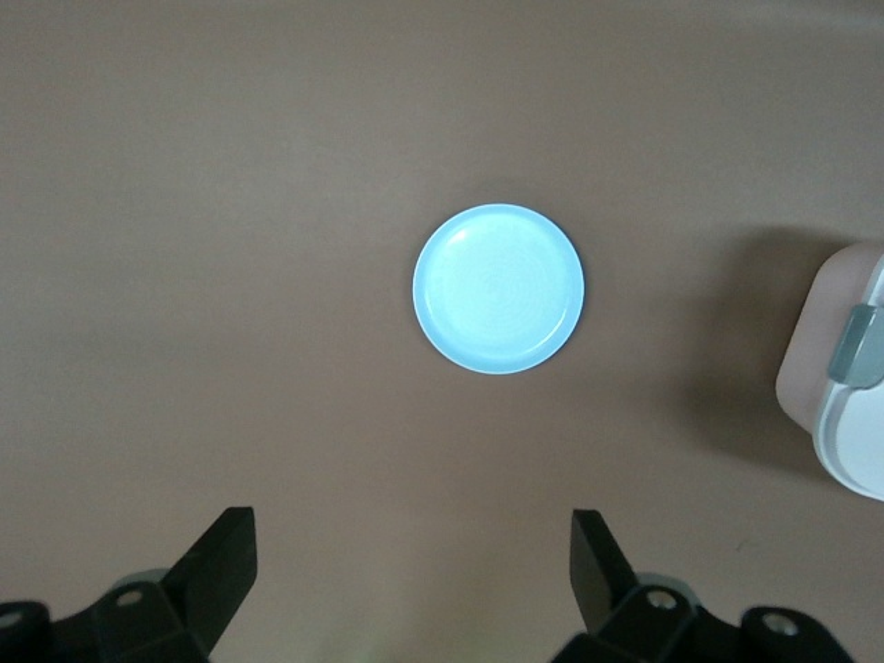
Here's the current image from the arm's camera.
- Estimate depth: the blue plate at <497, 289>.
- 59.8 centimeters
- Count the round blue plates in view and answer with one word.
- One
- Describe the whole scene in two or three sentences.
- A round, light blue plate sits on a plain brownish-grey surface. At the right edge, part of a pale container with a white lid and a grey-blue clasp is visible, casting a shadow to its left. Two black gripper fingers reach in from the bottom of the view.
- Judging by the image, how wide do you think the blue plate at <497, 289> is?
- 18.9 centimeters
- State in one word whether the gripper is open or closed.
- Open
